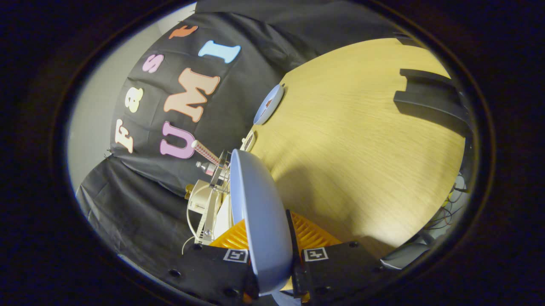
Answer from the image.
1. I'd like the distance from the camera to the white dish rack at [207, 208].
30.4 centimeters
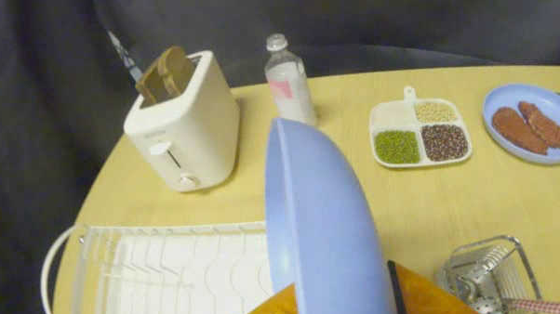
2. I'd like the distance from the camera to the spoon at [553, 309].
12.8 centimeters
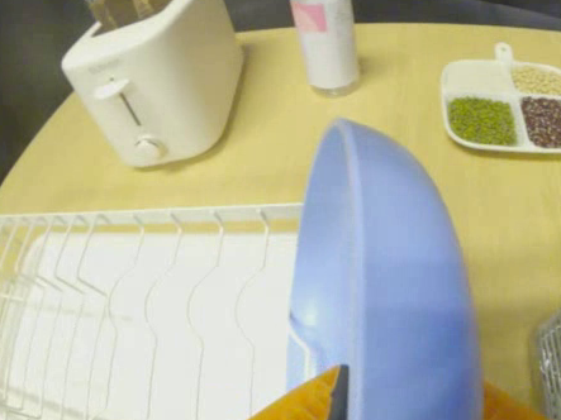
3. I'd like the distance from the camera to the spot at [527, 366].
22.9 centimeters
